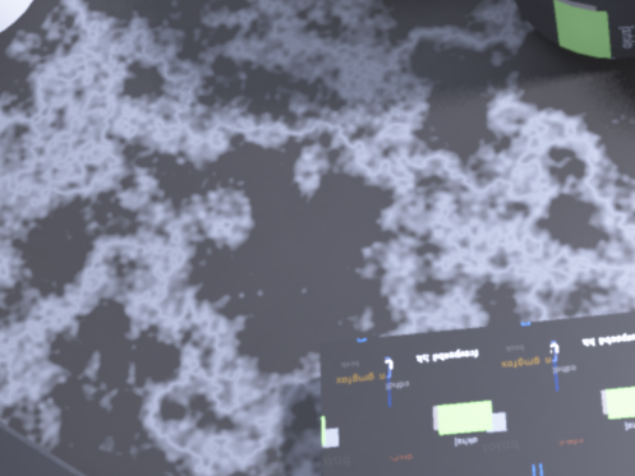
### Report the depth value at pixel (x=268, y=176).
(1) 44 inches
(2) 27 inches
2

### Report the depth value at pixel (x=468, y=341).
(1) 25 inches
(2) 13 inches
1

### Report the depth value at pixel (x=477, y=37).
(1) 9 inches
(2) 16 inches
(3) 28 inches
3

### Report the depth value at pixel (x=630, y=59).
(1) 13 inches
(2) 27 inches
2

### Report the depth value at pixel (x=472, y=382).
(1) 104 inches
(2) 51 inches
(3) 25 inches
(4) 12 inches
3

### Report the depth value at pixel (x=401, y=363).
(1) 11 inches
(2) 25 inches
2

### how far apart pixel (x=477, y=37) and pixel (x=268, y=176)
(1) 5 inches
(2) 3 inches
(3) 4 inches
(4) 2 inches
3

### Estimate the true distance between pixel (x=472, y=382) and pixel (x=630, y=59).
(1) 4 inches
(2) 2 inches
(3) 6 inches
3

